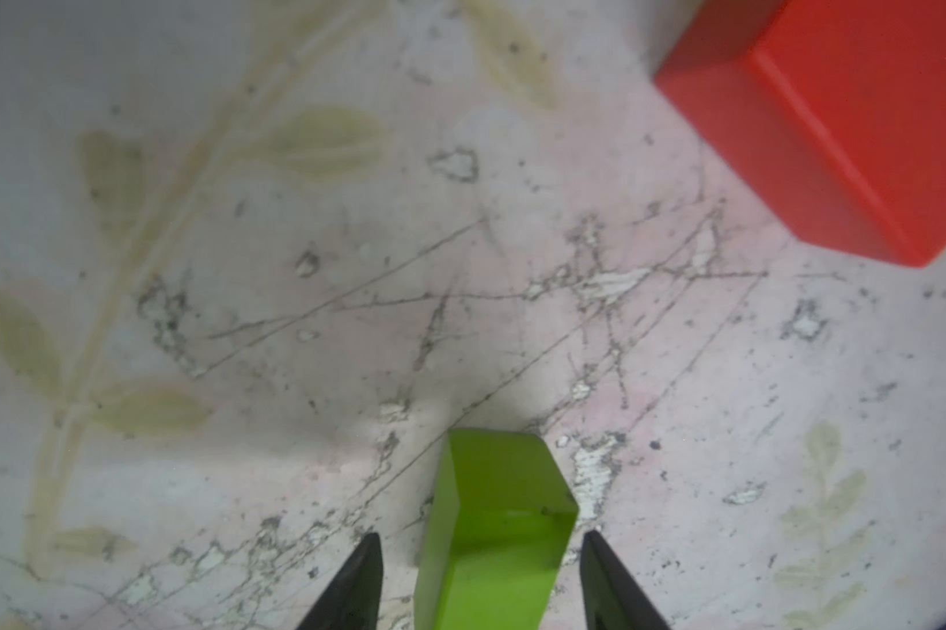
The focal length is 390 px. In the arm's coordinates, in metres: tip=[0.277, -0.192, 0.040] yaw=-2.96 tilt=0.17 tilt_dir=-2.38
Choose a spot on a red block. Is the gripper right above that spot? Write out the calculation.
Red block: at (867, 109)
Going straight down, the gripper lands at: (482, 556)
Offset right in the image ~ 0.063 m
Offset up in the image ~ 0.091 m
Image right, in the arm's axes = (cos(yaw), sin(yaw)) = (cos(-2.96), sin(-2.96)) = (-0.984, -0.181)
Image up, in the arm's axes = (-sin(yaw), cos(yaw)) = (0.181, -0.984)
Move = offset right * image right + offset up * image up = 0.063 * (-0.984, -0.181) + 0.091 * (0.181, -0.984) = (-0.046, -0.101) m
New position = tip + move = (0.277, -0.192) + (-0.046, -0.101) = (0.231, -0.293) m
Distance to move = sqrt((-0.046)**2 + (-0.101)**2) = 0.111 m
Lined up (within 0.02 m)? 0.111 >= 0.02, so no
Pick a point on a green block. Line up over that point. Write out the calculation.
Green block: at (502, 516)
Going straight down, the gripper lands at: (482, 556)
Offset right in the image ~ 0.005 m
Offset up in the image ~ 0.014 m
Image right, in the arm's axes = (cos(yaw), sin(yaw)) = (cos(-2.96), sin(-2.96)) = (-0.984, -0.181)
Image up, in the arm's axes = (-sin(yaw), cos(yaw)) = (0.181, -0.984)
Move = offset right * image right + offset up * image up = 0.005 * (-0.984, -0.181) + 0.014 * (0.181, -0.984) = (-0.002, -0.015) m
New position = tip + move = (0.277, -0.192) + (-0.002, -0.015) = (0.275, -0.207) m
Distance to move = sqrt((-0.002)**2 + (-0.015)**2) = 0.015 m
Lined up already (within 0.02 m)? 0.015 < 0.02, so yes
